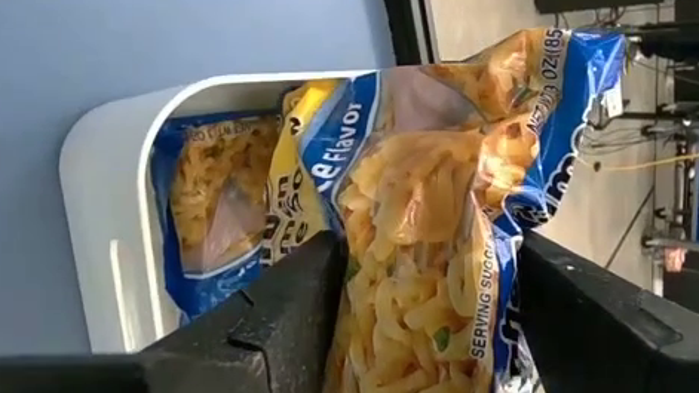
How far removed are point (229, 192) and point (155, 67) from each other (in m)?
0.086

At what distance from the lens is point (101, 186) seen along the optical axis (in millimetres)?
140

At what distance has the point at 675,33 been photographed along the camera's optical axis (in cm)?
262.2

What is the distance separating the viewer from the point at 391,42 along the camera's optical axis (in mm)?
287

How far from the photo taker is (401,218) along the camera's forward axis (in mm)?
89

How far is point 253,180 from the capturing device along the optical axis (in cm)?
13.5

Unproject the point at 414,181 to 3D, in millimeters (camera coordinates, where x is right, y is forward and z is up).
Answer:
(12, 91, 3)

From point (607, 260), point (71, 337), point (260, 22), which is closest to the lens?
point (71, 337)

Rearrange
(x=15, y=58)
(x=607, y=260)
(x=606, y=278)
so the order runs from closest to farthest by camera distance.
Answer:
(x=606, y=278), (x=15, y=58), (x=607, y=260)

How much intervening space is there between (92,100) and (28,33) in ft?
0.090

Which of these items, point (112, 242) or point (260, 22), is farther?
point (260, 22)

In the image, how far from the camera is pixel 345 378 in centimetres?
9.1

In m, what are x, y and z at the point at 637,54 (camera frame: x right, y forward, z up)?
(1.978, 3.126, 0.978)

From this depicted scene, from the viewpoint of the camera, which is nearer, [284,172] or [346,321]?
[346,321]

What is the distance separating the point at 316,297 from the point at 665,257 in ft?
16.778

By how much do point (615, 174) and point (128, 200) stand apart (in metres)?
3.872

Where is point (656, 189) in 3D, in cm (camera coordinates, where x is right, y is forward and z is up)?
(282.0, 422.0, 6.5)

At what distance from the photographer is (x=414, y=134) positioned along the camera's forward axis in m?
0.099

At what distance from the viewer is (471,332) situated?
8.2cm

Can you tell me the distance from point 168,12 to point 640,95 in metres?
3.862

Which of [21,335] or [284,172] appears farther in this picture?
[21,335]

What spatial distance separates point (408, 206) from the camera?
0.090 m

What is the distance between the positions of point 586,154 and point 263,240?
3.193 m
